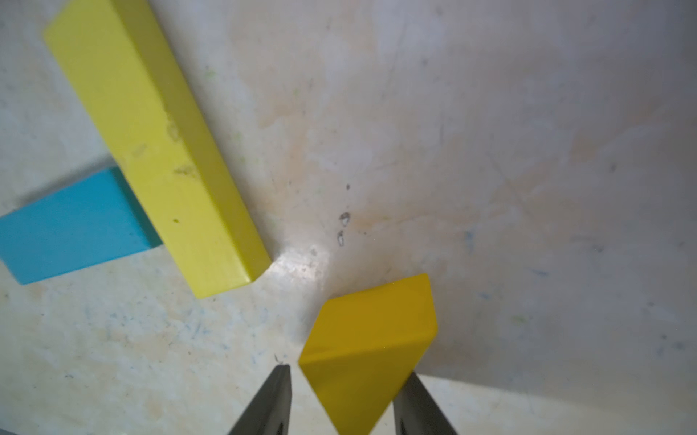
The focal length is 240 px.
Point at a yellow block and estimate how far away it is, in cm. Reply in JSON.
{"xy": [105, 38], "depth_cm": 6.5}
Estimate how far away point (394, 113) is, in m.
0.067
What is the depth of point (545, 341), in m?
0.079
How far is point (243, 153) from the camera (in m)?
0.081
